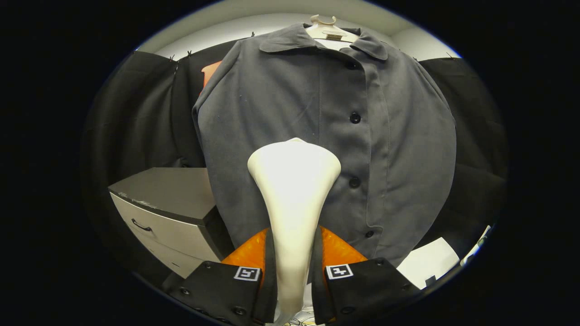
distance from camera to the garment steamer seen at [293, 181] in inches? -> 5.4 in.
what is distance between the surface at [379, 122] and the garment steamer seen at [293, 181]
In inches, please. -> 6.1 in.
Based on this photo, what's the distance between the shirt seen at [281, 108] and the surface at [282, 129] in inches? -> 1.3 in.
Please identify which of the surface at [306, 190] and the shirt seen at [281, 108] is nearest the camera. -> The surface at [306, 190].
Range to the surface at [219, 183] in inches? -> 6.8 in.
What's the distance from my viewpoint to the surface at [379, 122] in inches? -> 7.0 in.
The surface at [271, 112] is how far from the camera in inches? -> 7.2 in.
